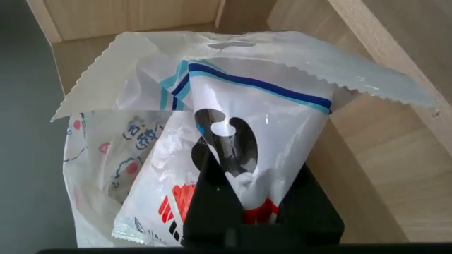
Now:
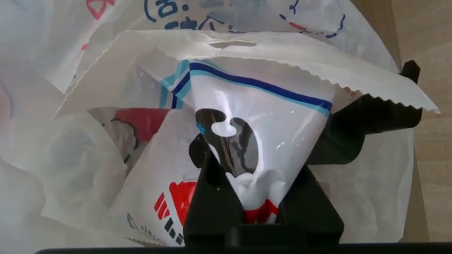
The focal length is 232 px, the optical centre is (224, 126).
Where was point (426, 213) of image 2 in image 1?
[364, 173]
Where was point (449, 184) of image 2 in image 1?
[363, 148]
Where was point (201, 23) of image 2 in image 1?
[154, 128]
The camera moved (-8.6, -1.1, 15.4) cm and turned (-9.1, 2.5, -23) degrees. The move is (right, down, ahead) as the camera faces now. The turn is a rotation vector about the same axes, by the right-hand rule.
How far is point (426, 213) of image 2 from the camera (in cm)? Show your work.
Same point in image 1: (364, 173)
Lens distortion: small
Without the rotation = (364, 173) rotated by (9.1, -2.5, 23) degrees = (326, 182)
Shift in x = 326 - 426 = -100 px
Pixels from centre = 326 - 224 = 102 px
Depth = (focal length * move right - pixels from centre * move ahead) / shift = (232 * (-8.6) - 102 * 15.4) / (-100) = (-1995.2 - 1570.8) / (-100) = -3566 / (-100) = 35.7 cm
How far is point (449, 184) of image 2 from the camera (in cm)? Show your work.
Same point in image 1: (363, 148)
Lens distortion: small
Without the rotation = (363, 148) rotated by (9.1, -2.5, 23) degrees = (336, 160)
Shift in x = 336 - 449 = -113 px
Pixels from centre = 336 - 224 = 112 px
Depth = (focal length * move right - pixels from centre * move ahead) / shift = (232 * (-8.6) - 112 * 15.4) / (-113) = (-1995.2 - 1724.8) / (-113) = -3720 / (-113) = 32.9 cm
